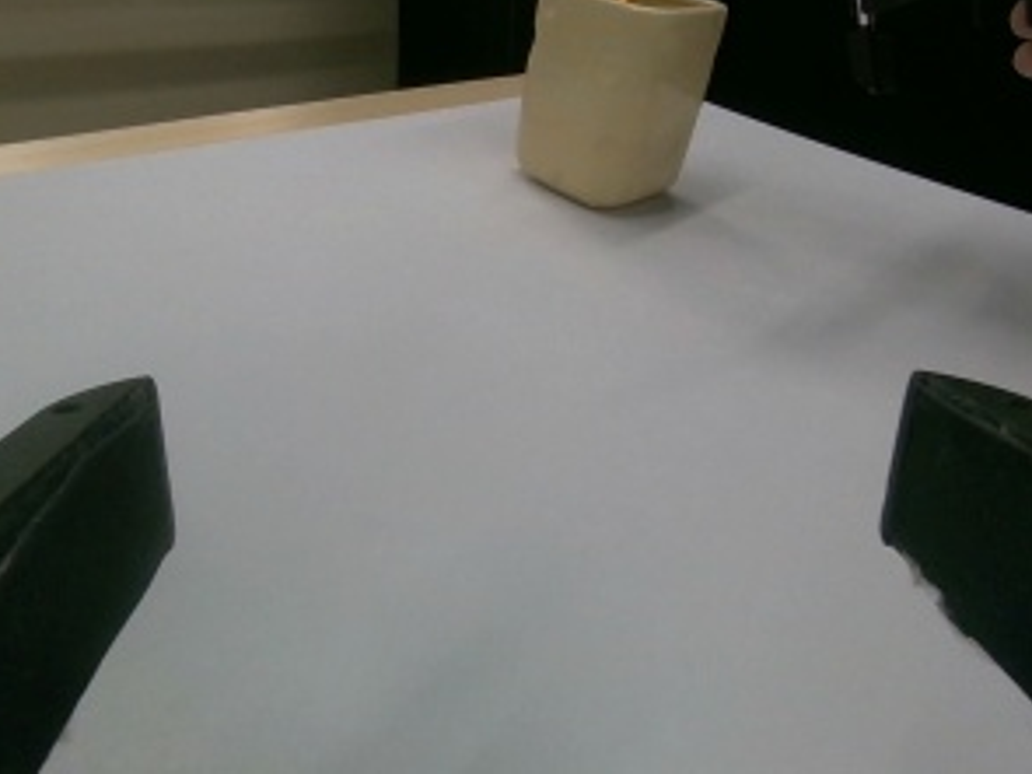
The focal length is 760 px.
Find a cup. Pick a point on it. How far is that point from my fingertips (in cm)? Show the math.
Where the fingertips would meet: pixel (521, 398), depth: about 11.2 cm
Cup: pixel (624, 54), depth: about 38.1 cm
Forward = object depth - fingertip depth = 38.1 - 11.2 = 26.9 cm
Right of the fingertips: about 7.8 cm
Down from the fingertips: about -15.7 cm
Straight-line distance = sqrt(forward^2 + right^2 + down^2) = sqrt(26.9^2 + 7.8^2 + (-15.7)^2) = 32.1 cm
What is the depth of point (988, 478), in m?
0.067
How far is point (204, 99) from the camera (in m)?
1.590
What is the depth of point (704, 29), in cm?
39.5
